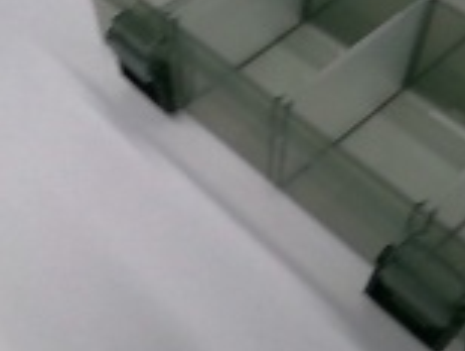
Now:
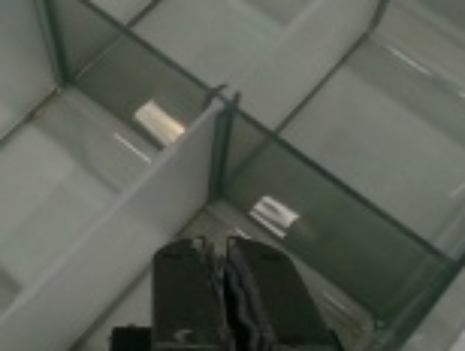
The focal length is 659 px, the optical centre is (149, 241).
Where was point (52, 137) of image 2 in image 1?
[395, 121]
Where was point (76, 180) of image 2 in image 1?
[417, 150]
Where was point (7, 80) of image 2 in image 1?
[383, 75]
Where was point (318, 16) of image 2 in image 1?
out of view
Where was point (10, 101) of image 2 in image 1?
[376, 92]
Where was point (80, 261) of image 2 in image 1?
out of view
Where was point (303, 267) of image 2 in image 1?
out of view
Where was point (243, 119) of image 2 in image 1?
out of view
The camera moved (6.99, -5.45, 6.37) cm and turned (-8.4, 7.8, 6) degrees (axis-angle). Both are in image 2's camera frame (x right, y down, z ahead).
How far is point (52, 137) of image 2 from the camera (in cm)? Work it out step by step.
In image 1: (395, 121)
Lens distortion: small
Corrected for the turn = (395, 121) rotated by (8.4, -7.8, -6) degrees = (286, 4)
Disparity in x = 286 - 52 = 234 px
Pixels from centre = 286 - 149 = 137 px
Depth = (focal length × move right - pixels from centre × move ahead) / disparity = (659 × 6.99 - 137 × 6.37) / 234 = (4606.41 - 872.69) / 234 = 3733.72 / 234 = 16.0 cm
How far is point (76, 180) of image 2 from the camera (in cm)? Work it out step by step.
In image 1: (417, 150)
Lens distortion: small
Corrected for the turn = (417, 150) rotated by (8.4, -7.8, -6) degrees = (309, 32)
Disparity in x = 309 - 76 = 233 px
Pixels from centre = 309 - 149 = 160 px
Depth = (focal length × move right - pixels from centre × move ahead) / disparity = (659 × 6.99 - 160 × 6.37) / 233 = (4606.41 - 1019.2) / 233 = 3587.21 / 233 = 15.4 cm
